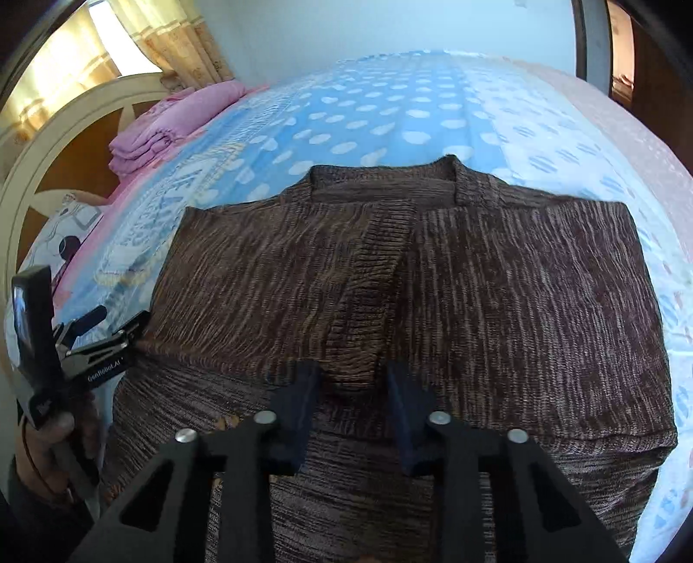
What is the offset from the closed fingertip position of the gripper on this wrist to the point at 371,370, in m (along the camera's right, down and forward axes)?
(0.009, -0.003, -0.010)

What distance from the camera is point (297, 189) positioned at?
0.222 meters

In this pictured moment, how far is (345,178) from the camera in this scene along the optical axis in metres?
0.215

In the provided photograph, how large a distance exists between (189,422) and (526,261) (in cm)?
23.4

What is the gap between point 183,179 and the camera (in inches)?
14.93

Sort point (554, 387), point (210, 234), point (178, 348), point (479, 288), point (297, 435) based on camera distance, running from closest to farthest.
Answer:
point (297, 435)
point (554, 387)
point (479, 288)
point (178, 348)
point (210, 234)

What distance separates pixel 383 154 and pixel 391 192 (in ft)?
0.288

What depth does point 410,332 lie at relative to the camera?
130mm

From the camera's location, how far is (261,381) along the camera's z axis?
13.6 centimetres

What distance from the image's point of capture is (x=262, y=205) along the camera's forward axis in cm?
23.1

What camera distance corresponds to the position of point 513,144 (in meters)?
0.207

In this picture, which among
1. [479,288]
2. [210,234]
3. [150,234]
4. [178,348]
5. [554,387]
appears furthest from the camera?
[150,234]

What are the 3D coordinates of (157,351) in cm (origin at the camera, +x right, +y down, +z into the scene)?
(-15.4, 4.3, 17.1)

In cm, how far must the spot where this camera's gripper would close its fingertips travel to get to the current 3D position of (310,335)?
2.9

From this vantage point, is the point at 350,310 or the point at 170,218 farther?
the point at 170,218

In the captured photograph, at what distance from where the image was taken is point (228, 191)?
0.967 feet

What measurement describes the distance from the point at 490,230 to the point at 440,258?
40 mm

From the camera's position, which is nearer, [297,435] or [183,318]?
[297,435]

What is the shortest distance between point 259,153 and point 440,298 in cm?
34.4

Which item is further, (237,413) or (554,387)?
(237,413)

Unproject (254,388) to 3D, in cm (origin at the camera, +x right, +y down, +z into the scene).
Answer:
(-5.3, 5.1, 13.8)

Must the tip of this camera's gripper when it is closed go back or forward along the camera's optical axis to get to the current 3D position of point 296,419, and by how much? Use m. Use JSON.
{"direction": "back", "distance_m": 0.049}

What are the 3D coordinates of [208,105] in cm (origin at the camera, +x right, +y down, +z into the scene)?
(-54.1, -74.3, 72.1)

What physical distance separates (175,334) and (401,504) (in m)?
0.190

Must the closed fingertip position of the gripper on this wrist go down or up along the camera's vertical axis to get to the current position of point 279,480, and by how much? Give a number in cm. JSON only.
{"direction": "down", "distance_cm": 5.6}

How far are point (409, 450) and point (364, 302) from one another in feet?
0.277

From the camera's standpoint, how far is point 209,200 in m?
0.295
